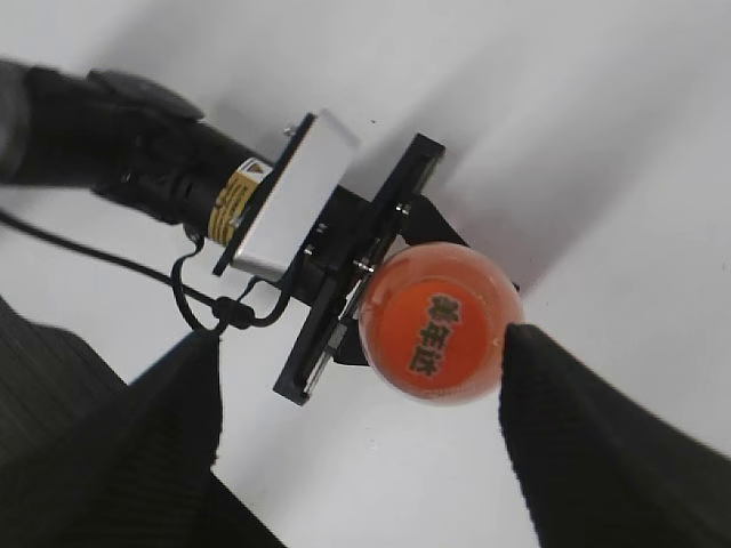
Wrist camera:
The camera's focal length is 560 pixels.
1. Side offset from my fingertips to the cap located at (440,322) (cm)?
right by 2.1cm
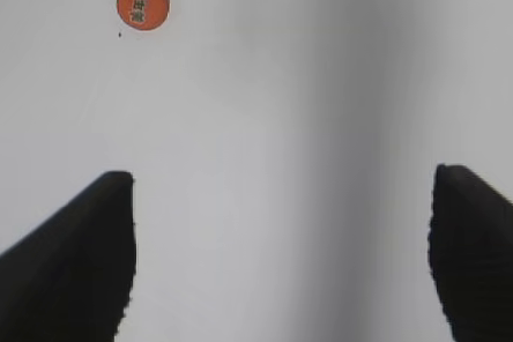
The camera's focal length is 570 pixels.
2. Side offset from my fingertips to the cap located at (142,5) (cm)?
left by 7.9cm
